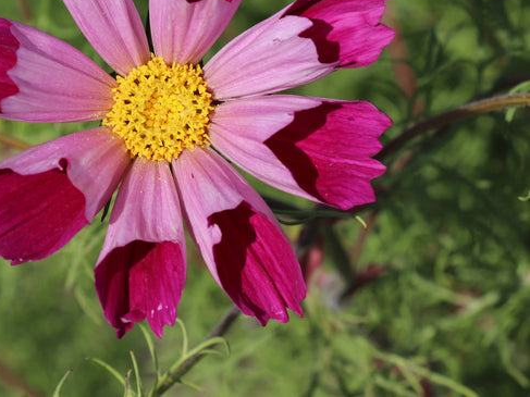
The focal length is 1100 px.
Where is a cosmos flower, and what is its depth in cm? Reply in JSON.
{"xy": [168, 112], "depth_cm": 17.5}
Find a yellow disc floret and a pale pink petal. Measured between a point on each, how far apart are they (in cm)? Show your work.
Yellow disc floret: pixel (161, 109), depth ≈ 17.4 cm
Pale pink petal: pixel (14, 74), depth ≈ 16.2 cm
Difference in the image plane ≈ 2.2 cm
Depth difference = 17.4 − 16.2 = 1.2 cm
Total distance = √(difference in the image plane² + depth difference²) = √(2.2² + 1.2²) = 2.5 cm
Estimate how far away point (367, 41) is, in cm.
16.0
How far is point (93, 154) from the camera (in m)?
0.167
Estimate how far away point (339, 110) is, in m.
0.161
